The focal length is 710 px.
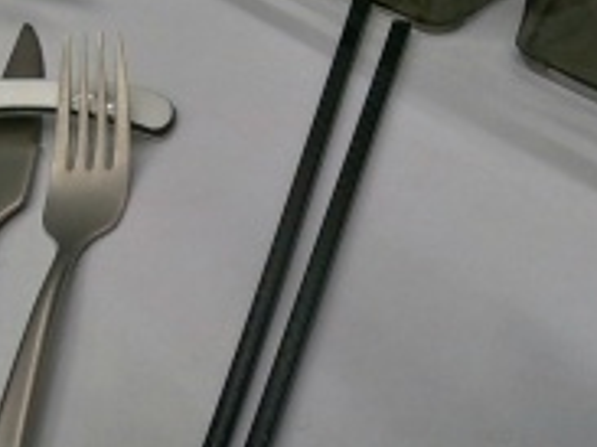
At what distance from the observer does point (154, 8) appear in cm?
25.9

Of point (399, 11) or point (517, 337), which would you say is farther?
point (399, 11)

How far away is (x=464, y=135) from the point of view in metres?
0.204

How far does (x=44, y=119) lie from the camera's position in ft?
0.715

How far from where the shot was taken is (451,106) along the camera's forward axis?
0.697 feet

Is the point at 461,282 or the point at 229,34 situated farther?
the point at 229,34

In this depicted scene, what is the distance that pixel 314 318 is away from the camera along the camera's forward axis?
0.543ft

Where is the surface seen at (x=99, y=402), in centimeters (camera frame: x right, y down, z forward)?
(-4.4, 4.0, 15.2)

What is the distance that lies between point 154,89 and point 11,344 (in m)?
0.099

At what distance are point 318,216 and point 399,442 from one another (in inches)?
2.54

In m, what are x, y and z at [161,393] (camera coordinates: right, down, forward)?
(-0.030, 0.037, 0.153)

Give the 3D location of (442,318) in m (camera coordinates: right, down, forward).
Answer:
(0.032, 0.022, 0.164)

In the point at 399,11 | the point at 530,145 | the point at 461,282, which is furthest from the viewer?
the point at 399,11

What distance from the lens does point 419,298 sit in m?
0.168

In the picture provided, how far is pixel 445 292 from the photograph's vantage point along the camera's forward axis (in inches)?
6.64

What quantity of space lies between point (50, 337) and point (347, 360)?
0.230 ft

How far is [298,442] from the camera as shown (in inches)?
5.71

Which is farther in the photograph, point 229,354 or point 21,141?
point 21,141

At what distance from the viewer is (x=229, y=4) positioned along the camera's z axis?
25.6cm

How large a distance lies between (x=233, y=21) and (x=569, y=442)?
0.569 ft

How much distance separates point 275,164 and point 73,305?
6.8 centimetres

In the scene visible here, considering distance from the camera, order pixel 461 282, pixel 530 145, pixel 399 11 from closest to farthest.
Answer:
pixel 461 282 → pixel 530 145 → pixel 399 11

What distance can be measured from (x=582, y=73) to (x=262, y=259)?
0.108 metres
